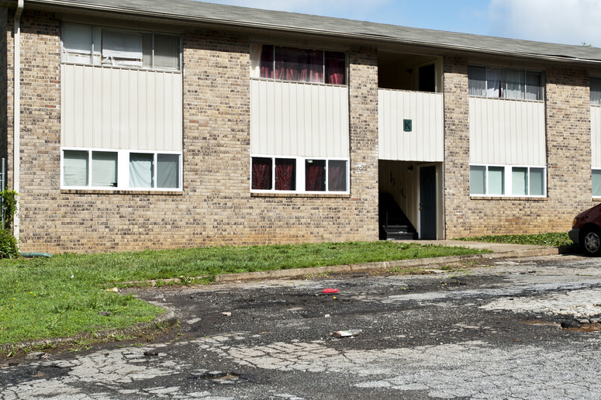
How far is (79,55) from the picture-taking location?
17916 millimetres

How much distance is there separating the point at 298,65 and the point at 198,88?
313cm

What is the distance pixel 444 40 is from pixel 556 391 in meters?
18.9

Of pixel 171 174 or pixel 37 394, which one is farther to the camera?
pixel 171 174

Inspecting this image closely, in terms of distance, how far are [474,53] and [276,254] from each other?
34.1 feet

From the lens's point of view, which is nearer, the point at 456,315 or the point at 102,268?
the point at 456,315

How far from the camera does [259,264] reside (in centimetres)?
1382

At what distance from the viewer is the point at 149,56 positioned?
18640 millimetres

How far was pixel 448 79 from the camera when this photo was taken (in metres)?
22.3

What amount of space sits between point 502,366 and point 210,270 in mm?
7871

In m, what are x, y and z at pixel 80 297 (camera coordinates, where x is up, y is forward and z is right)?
(-1.26, 9.56, -2.85)

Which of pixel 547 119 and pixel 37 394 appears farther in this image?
pixel 547 119

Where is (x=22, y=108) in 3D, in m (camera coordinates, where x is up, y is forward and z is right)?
(2.15, 17.15, -6.46)

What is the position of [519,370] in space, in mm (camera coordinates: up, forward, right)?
(-1355, 5764, 1742)

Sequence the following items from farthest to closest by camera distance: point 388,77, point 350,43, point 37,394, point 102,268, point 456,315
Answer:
point 388,77
point 350,43
point 102,268
point 456,315
point 37,394

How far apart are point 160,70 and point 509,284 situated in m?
11.1

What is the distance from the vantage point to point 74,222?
17.6 metres

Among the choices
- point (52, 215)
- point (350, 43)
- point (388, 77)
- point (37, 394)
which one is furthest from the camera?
point (388, 77)

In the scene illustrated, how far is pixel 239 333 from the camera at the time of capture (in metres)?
7.74

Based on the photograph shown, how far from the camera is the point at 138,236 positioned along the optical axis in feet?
59.8

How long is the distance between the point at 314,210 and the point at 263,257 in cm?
534

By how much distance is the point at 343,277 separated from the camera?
42.8 feet

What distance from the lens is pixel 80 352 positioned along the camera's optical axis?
6.96m
